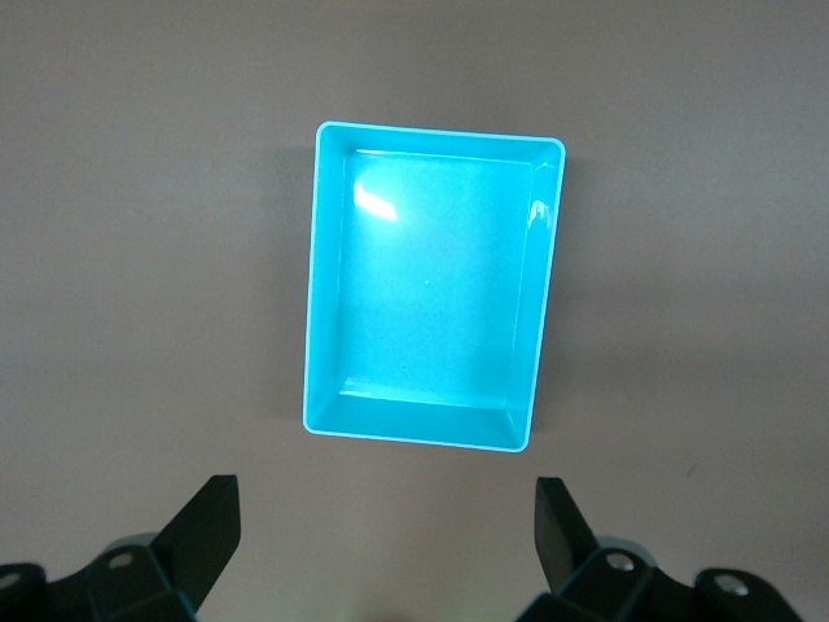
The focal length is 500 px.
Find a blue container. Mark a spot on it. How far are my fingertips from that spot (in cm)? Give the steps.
Where the fingertips would meet: pixel (387, 506), depth: about 16.4 cm
Blue container: pixel (433, 230), depth: about 59.4 cm
Ahead = object depth - fingertip depth = 59.4 - 16.4 = 43.0 cm
Right of the fingertips: about 2.8 cm
Down from the fingertips: about -16.4 cm
Straight-line distance = sqrt(ahead^2 + right^2 + down^2) = sqrt(43.0^2 + 2.8^2 + (-16.4)^2) = 46.1 cm
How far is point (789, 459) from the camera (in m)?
0.631
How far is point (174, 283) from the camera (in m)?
0.615
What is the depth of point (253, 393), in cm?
63.7
